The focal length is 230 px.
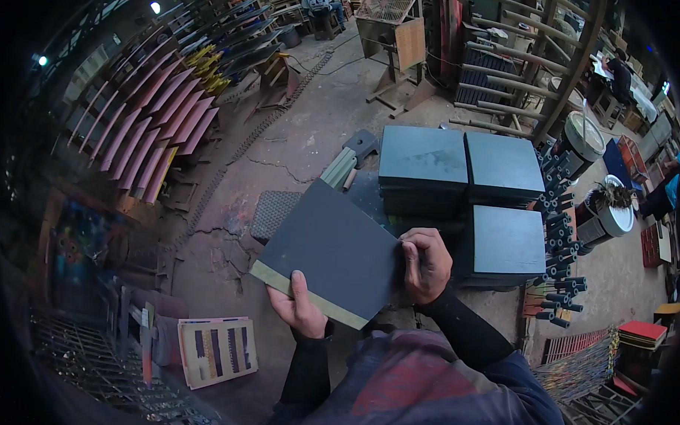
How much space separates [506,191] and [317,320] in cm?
50.3

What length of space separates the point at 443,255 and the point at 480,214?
10.13 inches

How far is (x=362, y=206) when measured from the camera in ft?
2.52

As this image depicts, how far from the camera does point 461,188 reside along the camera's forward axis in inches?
18.70

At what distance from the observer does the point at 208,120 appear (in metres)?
2.09

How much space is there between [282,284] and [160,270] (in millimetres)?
2709

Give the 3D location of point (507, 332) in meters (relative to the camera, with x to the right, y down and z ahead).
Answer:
(1.092, 0.783, 1.034)

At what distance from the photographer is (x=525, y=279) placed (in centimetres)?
44.7

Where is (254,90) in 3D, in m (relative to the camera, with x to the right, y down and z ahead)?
(-1.388, -1.972, 3.112)

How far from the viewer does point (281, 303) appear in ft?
0.94

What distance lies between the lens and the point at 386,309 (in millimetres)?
1271

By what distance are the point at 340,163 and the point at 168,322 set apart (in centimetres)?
134.4

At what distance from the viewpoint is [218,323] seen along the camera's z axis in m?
1.26

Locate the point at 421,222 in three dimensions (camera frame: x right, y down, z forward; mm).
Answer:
(256, 32, 689)

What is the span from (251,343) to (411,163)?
171.1cm

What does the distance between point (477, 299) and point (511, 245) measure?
41.92 inches

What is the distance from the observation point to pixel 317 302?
312 millimetres

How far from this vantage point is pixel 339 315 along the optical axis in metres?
0.33
